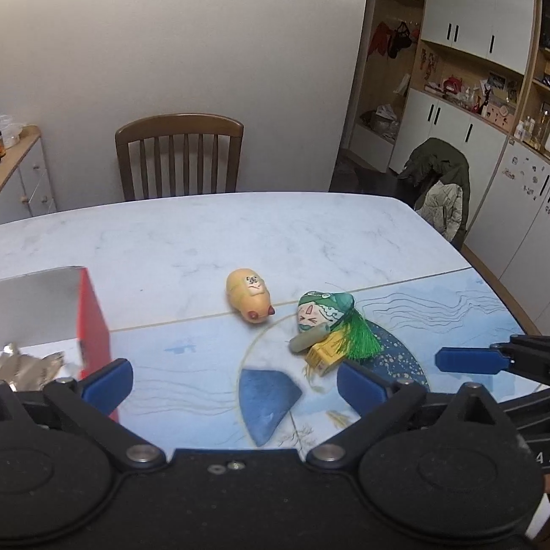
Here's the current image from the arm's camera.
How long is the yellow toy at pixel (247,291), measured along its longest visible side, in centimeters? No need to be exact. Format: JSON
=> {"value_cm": 7}
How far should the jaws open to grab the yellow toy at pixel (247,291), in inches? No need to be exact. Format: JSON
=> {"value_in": 2}
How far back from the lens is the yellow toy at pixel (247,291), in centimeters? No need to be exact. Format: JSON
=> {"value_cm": 37}
